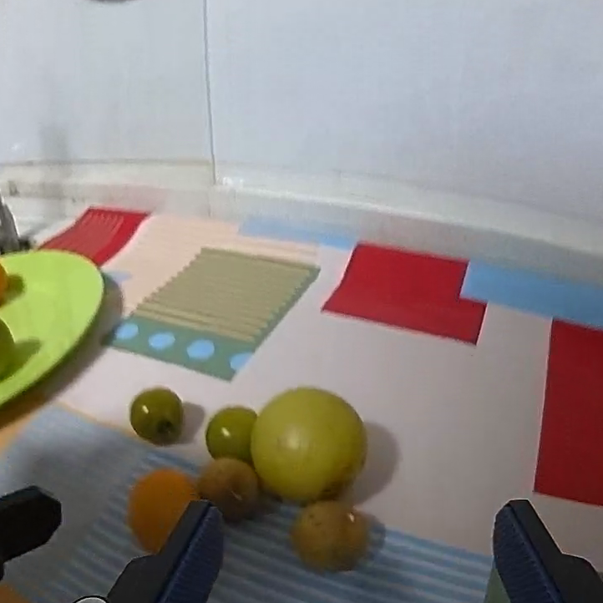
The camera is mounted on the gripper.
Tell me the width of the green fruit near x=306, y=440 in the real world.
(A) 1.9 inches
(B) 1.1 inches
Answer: A
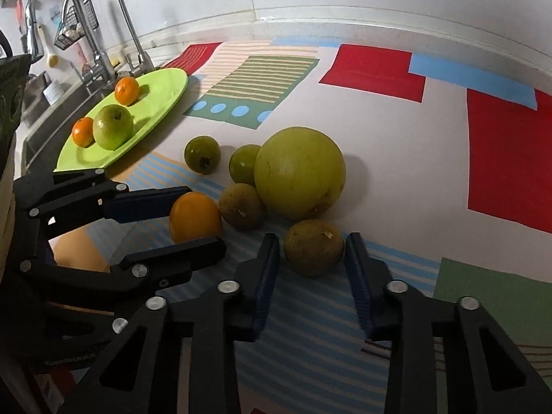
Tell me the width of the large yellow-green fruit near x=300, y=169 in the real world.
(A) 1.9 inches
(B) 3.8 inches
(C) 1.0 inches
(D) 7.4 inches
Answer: A
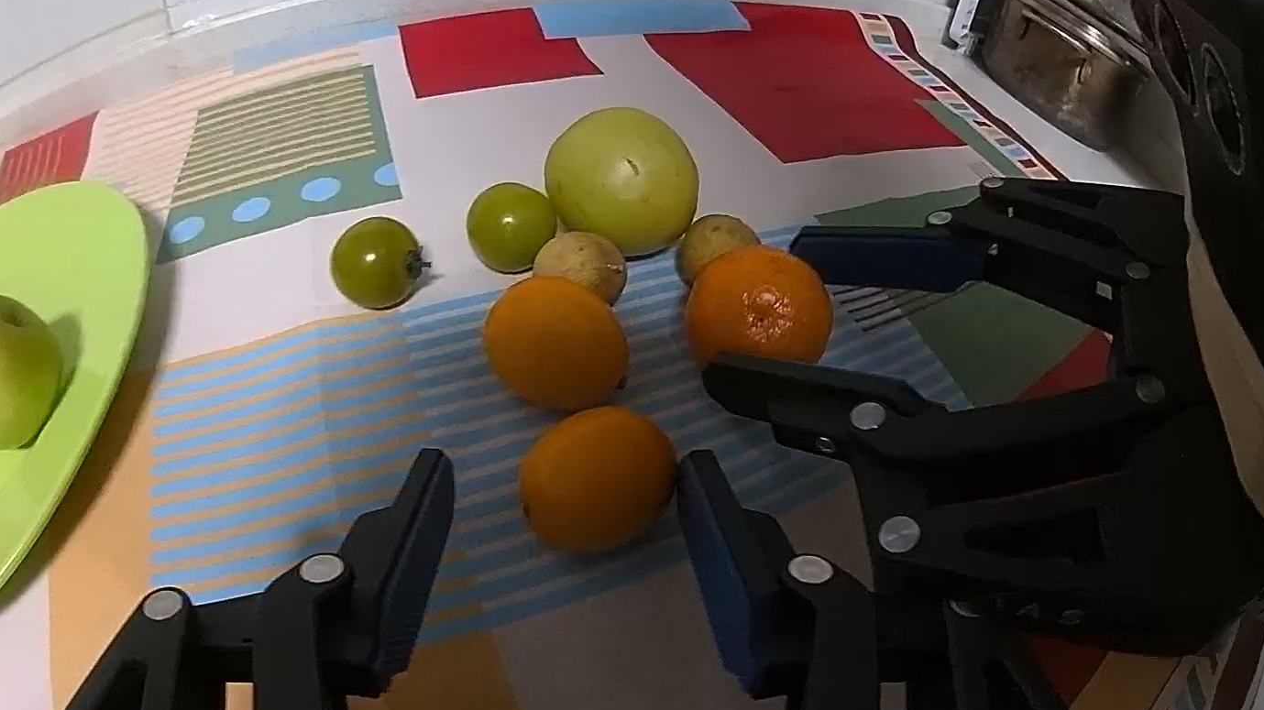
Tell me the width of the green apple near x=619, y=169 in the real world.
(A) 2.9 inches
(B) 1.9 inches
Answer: B
